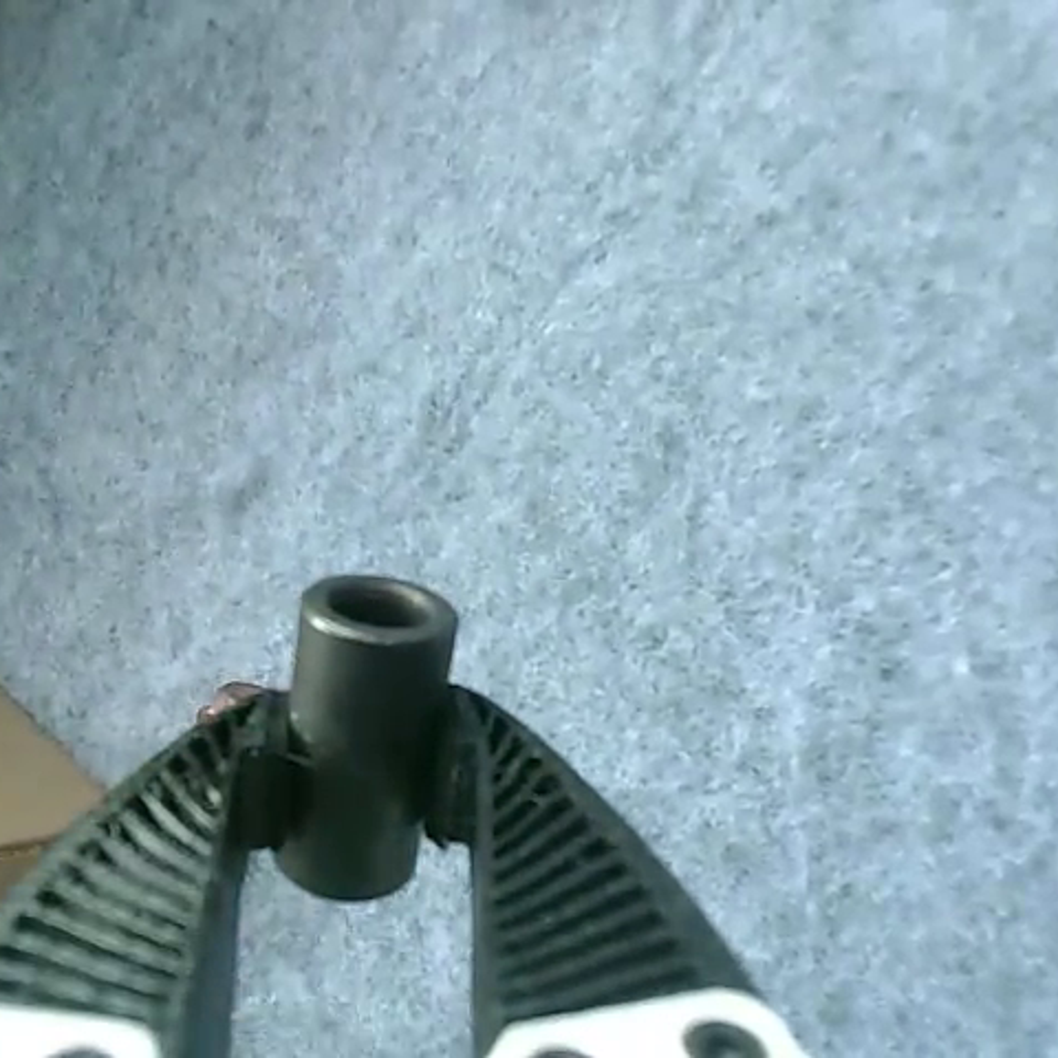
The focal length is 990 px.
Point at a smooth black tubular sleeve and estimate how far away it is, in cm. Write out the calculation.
Position in the image: (369, 699)
Endpoints: (351, 900), (380, 578)
Span in the image = √((380 - 351)² + (900 - 578)²) = 323 px
Real span ≈ 3.9 cm
Depth = focal length × real span / span in the image = 990 × 3.9 / 323 = 12.0 cm
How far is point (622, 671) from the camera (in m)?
0.192
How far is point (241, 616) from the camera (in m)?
0.237
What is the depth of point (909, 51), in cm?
18.1
